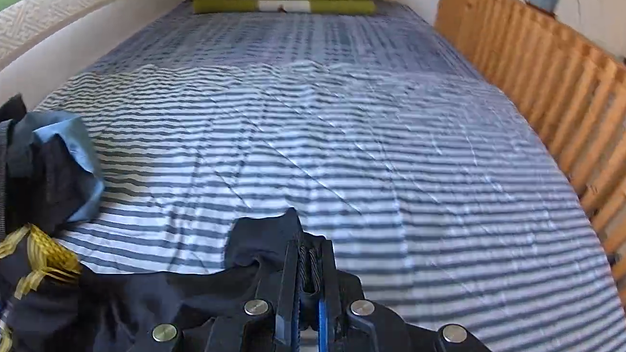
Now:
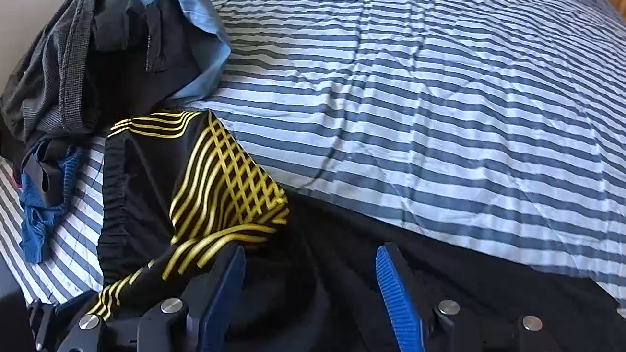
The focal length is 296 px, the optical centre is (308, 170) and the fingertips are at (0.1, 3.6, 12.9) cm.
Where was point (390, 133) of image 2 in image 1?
[212, 241]
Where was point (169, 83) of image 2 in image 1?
[64, 210]
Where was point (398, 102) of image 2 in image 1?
[219, 216]
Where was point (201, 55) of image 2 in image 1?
[84, 189]
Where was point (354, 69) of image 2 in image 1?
[191, 192]
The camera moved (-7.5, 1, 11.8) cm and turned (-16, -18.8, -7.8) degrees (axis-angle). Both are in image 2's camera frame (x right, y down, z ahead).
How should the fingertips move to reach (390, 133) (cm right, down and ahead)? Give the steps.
Same point in image 1: (212, 241)
Lens distortion: too large to triangulate
Depth ~ 25.0 cm
Right of the camera ~ 7.1 cm
Down from the camera ~ -3.2 cm
From the fingertips = (right, down, depth) - fingertips = (7.1, -3.2, 25.0) - (0.1, 3.6, 12.9) = (7.0, -6.8, 12.1) cm
Would closing now pinch that exact spot? no
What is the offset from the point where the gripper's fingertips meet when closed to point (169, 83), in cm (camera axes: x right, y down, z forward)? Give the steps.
Same point in image 1: (64, 210)
Lens distortion: too large to triangulate
Depth ~ 28.8 cm
Right of the camera ~ -15.3 cm
Down from the camera ~ -9.6 cm
From the fingertips = (right, down, depth) - fingertips = (-15.3, -9.6, 28.8) - (0.1, 3.6, 12.9) = (-15.4, -13.2, 15.9) cm
Would closing now pinch that exact spot? no
